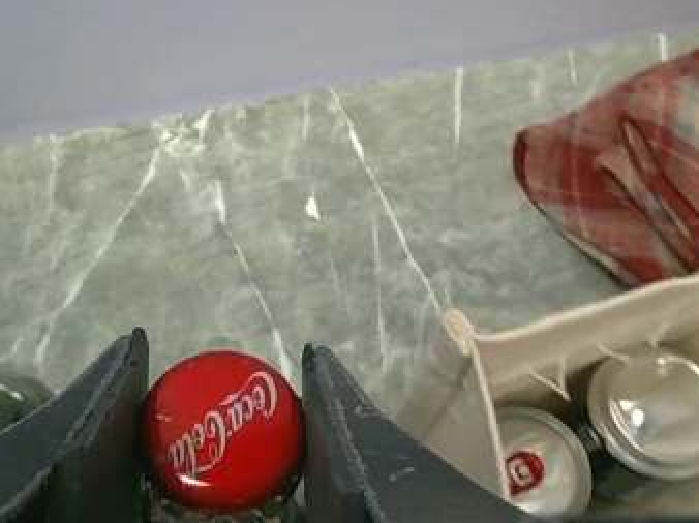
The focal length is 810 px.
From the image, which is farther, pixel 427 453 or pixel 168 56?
pixel 168 56

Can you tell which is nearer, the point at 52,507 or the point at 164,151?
the point at 52,507

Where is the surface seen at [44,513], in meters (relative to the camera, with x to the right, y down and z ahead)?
(-0.027, 0.023, 0.070)

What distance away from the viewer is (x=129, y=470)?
0.084 m

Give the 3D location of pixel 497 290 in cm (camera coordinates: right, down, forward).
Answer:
(8.9, 1.8, 50.9)

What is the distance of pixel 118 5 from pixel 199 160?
0.382ft

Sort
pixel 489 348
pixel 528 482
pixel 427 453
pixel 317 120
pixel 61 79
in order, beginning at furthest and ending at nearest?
pixel 317 120 → pixel 61 79 → pixel 528 482 → pixel 489 348 → pixel 427 453

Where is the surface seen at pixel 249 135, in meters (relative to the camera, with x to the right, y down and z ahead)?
(-0.068, -0.085, 0.543)

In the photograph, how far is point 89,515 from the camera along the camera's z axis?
70mm

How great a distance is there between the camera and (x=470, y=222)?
0.528 metres

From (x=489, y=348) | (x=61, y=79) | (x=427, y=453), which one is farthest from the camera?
(x=61, y=79)

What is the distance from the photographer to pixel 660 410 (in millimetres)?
327

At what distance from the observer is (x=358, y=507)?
3.10 inches

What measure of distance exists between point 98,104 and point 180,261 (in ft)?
0.408

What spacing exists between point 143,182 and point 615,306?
14.47 inches

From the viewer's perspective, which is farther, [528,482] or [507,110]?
[507,110]

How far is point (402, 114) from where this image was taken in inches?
22.00

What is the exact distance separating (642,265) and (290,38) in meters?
0.255

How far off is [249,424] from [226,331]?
389 mm

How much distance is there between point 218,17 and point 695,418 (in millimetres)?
335

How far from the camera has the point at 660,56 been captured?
596 mm

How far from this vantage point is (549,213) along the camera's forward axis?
1.731 feet

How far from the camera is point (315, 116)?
0.554 metres
